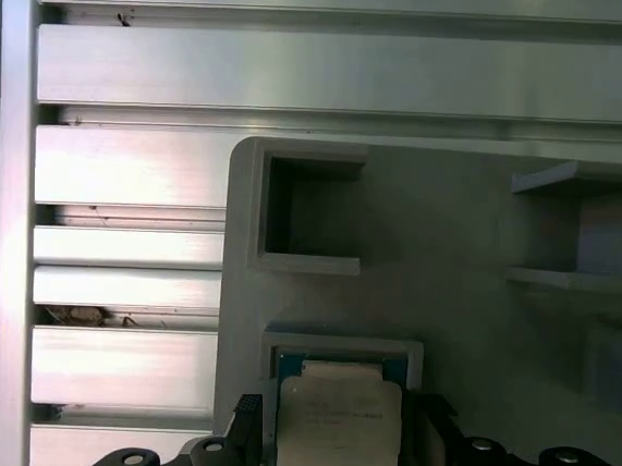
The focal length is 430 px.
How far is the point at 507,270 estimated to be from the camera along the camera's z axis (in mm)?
163

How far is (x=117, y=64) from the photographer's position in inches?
6.70

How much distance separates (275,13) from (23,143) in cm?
11.2

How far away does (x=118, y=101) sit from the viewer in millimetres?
170

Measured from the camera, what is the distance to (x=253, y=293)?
162mm

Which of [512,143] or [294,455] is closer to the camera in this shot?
[294,455]

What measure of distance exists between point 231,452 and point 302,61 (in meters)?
0.139

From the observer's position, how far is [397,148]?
0.536 feet

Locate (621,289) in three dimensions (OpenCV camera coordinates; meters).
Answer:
(0.091, 0.016, 0.125)

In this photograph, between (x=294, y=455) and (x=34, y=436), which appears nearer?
(x=294, y=455)

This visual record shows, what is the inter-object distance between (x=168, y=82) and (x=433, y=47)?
0.344ft

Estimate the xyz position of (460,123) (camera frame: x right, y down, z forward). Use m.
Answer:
(0.059, -0.043, 0.171)

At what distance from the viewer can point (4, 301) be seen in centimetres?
17.0

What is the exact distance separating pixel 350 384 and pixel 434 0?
0.150 m

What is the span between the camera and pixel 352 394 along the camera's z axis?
0.147 m

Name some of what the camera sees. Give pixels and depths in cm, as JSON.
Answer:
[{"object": "cpu", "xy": [339, 427], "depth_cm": 14.7}]

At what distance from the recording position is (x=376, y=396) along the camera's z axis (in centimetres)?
14.7

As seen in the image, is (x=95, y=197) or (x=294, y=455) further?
(x=95, y=197)
